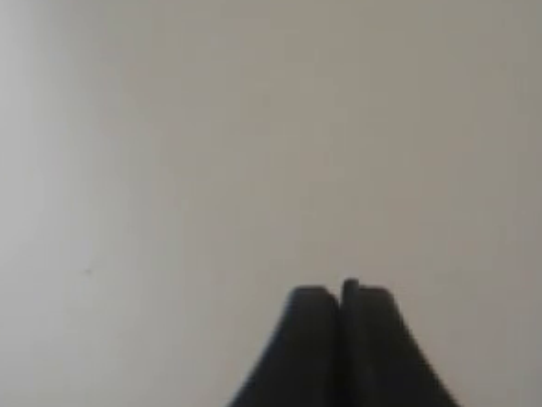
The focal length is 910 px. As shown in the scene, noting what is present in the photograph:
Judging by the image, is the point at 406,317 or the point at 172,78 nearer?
the point at 406,317

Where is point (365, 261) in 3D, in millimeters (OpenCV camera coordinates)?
(28, 17, 269)

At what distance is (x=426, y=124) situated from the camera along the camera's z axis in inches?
11.94

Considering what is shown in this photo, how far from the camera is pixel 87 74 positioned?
34.6 cm

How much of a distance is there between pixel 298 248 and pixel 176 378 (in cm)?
5.2

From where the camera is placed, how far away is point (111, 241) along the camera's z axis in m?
0.288

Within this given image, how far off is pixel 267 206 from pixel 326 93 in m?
0.055

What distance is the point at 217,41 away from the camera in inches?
13.77

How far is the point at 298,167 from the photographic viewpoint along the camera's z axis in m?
0.298

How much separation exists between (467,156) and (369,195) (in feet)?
0.116

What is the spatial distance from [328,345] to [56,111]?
0.832 ft

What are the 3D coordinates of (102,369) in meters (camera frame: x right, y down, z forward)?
(-0.045, 0.044, 0.257)

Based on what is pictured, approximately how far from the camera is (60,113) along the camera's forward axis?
33.2cm

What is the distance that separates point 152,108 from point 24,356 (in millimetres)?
102

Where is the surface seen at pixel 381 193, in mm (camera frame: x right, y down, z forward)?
(35, -3, 285)

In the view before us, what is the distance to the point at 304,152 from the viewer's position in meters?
0.303

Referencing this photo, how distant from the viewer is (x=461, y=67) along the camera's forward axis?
320 mm

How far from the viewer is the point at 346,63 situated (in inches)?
13.00

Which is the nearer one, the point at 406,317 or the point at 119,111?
the point at 406,317

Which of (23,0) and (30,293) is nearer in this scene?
(30,293)

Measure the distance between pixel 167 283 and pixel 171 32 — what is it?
124 mm
